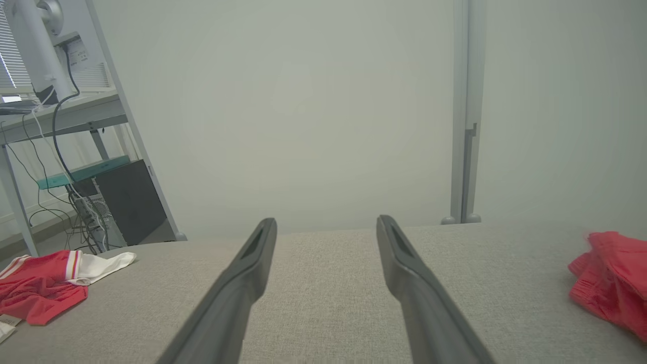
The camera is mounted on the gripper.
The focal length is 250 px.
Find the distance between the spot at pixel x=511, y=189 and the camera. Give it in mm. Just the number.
678
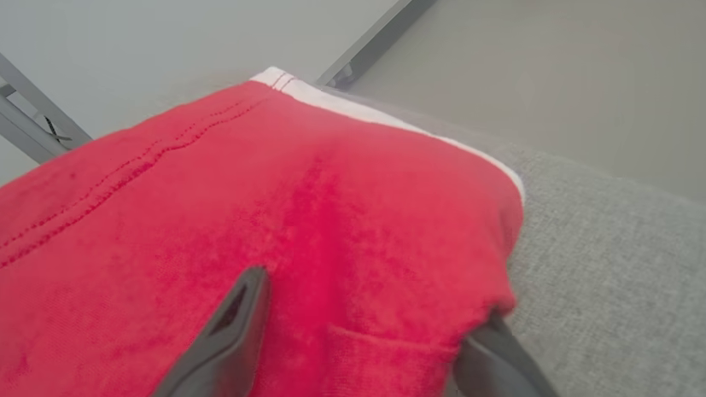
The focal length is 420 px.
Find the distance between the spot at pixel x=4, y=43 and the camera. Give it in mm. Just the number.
443
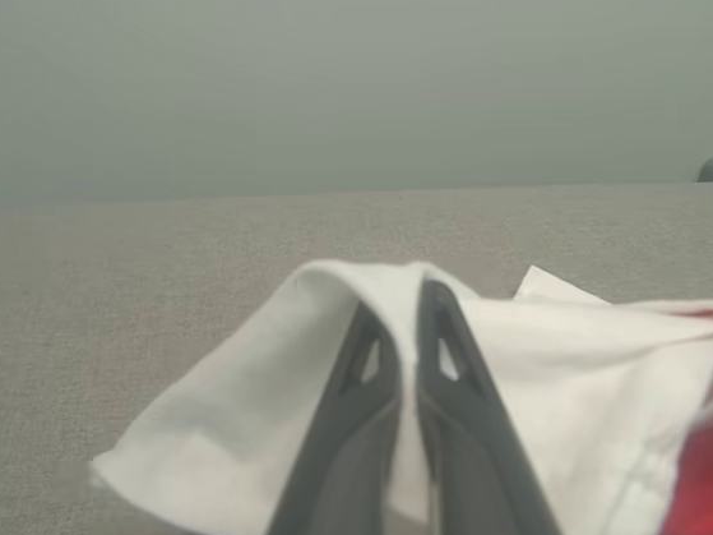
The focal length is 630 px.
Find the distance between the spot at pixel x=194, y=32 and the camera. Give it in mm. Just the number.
620
